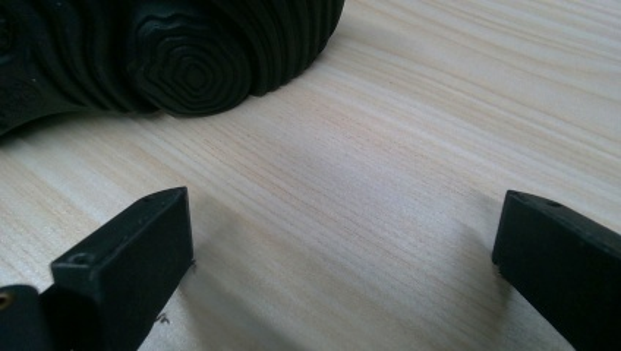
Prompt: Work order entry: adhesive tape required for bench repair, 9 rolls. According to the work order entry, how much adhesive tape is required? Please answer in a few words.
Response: 9 rolls

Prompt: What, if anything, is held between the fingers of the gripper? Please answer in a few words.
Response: Nothing; the gripper is empty.

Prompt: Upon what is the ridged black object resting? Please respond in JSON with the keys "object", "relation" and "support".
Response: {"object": "ridged black object", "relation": "on", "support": "light wood-grain surface"}

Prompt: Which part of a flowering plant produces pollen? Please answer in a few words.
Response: The anther of the stamen

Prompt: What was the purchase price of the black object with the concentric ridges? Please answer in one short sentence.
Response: The photo does not show what the object cost, so its price cannot be determined.

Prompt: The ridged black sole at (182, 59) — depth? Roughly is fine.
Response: About 97 millimeters

